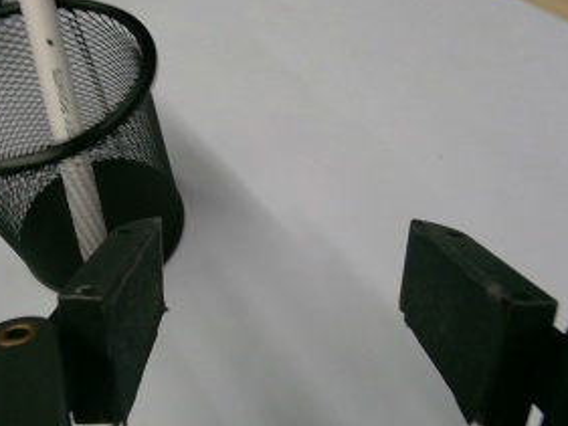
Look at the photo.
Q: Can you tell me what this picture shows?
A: A black mesh holder with a white pen-like stick in it stands on a pale surface, with two dark gripper fingers in the foreground.
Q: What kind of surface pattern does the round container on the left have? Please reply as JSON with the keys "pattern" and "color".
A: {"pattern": "mesh", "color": "black"}
Q: Checking: how far is the surface at column 253, row 213 from my camera right now in cm? Just the number.
A: 23
Q: Who's closer to the camera, the surface at column 180, row 394 or the surface at column 225, row 69?
A: surface at column 180, row 394
Q: depth of the surface at column 251, row 269
(Unit: cm) Just the number.
A: 21
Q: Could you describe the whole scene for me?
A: Two dark gripper fingers reach in from the bottom of the view, spread apart over a plain, pale surface. At the left is a round black wire-mesh holder with a white stick, like a pen or pencil, leaning inside it. The rest of the surface is mostly empty, with soft shadows across it.
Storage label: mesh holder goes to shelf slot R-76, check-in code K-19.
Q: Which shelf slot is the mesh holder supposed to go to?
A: Shelf slot R-76
Q: Need to know the nearer one: the cup at column 29, row 126 or the surface at column 459, row 178.
A: cup at column 29, row 126
